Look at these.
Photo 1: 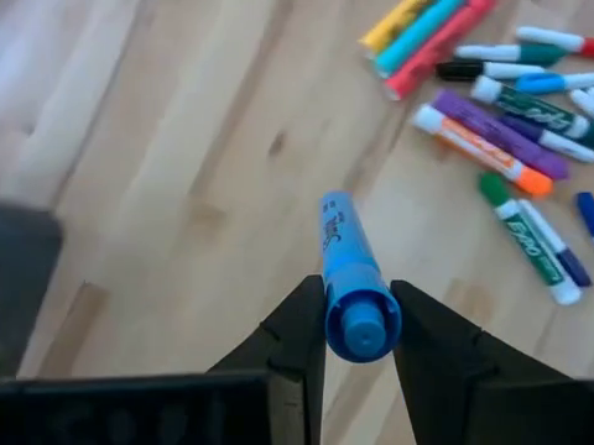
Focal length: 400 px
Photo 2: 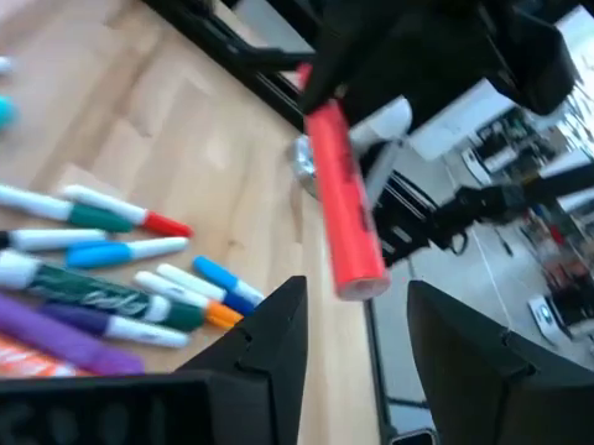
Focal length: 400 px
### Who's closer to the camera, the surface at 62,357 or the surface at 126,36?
surface at 62,357

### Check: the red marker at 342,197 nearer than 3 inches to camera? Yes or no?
No.

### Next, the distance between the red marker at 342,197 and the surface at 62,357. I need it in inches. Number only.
6.5

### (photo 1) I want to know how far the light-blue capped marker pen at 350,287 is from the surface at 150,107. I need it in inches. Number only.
11.4

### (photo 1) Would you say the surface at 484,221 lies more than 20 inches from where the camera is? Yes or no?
No.

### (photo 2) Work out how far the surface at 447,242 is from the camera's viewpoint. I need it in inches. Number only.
29.4

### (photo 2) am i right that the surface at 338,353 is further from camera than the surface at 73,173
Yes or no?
Yes.

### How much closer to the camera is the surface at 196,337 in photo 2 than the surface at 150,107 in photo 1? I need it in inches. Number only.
1.9

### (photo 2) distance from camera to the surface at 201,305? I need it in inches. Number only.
11.1

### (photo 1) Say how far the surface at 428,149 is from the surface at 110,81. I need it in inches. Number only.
10.2

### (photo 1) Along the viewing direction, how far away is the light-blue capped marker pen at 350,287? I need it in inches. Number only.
3.6

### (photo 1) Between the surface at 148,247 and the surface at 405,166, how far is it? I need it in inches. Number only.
8.4

